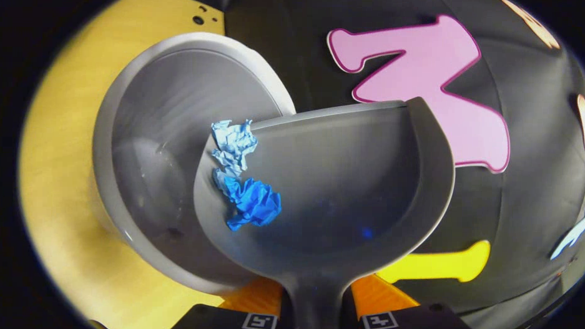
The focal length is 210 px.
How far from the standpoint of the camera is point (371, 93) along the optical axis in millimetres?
314

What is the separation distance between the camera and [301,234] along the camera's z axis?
147mm

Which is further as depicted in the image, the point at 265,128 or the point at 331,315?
the point at 265,128

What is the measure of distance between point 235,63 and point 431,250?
480mm

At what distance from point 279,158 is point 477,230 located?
0.41 metres

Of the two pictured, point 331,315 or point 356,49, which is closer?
point 331,315

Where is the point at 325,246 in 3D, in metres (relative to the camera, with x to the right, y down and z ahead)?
(0.023, 0.069, 0.134)

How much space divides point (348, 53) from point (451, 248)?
0.49 m

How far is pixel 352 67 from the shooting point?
32.0cm

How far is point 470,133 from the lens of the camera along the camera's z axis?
235mm

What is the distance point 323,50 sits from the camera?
33.9cm

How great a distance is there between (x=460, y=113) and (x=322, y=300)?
35.9 cm

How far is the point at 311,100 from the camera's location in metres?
0.37

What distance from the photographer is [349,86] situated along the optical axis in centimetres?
33.1

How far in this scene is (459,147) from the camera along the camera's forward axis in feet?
0.82

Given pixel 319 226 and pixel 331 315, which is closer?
pixel 331 315

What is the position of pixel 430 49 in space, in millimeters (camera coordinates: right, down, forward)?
(235, -242, 235)
